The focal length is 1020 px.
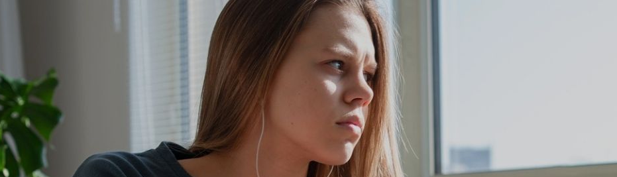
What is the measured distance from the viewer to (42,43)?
376 cm

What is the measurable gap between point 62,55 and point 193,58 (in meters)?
0.83

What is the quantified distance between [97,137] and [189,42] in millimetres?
639

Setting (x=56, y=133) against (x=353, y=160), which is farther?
(x=56, y=133)

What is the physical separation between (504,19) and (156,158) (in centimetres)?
120

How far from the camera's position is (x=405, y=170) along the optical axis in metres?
2.47

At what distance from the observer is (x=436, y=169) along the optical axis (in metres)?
2.44

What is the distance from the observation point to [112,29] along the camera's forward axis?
11.1 ft

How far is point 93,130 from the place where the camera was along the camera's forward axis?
347 centimetres

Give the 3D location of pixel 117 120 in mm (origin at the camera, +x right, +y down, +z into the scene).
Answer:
(-596, 101, 3336)

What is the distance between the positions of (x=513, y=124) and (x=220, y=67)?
1.16m

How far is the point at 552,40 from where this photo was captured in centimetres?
216

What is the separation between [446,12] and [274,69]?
50.6 inches

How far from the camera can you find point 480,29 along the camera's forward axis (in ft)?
7.71

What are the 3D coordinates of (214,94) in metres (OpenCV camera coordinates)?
(-0.12, 0.01, 1.29)

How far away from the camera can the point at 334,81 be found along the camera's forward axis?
3.99 ft

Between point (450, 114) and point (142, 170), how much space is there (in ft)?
4.24

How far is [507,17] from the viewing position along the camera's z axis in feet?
7.49

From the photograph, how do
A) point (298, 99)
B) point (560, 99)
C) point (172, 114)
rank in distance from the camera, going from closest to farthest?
point (298, 99) → point (560, 99) → point (172, 114)

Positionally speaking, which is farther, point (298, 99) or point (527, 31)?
point (527, 31)

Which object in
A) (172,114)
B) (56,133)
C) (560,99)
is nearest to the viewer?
(560,99)

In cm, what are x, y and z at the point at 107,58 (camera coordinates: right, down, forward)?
(-64, -10, 339)

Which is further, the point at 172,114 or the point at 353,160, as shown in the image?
the point at 172,114
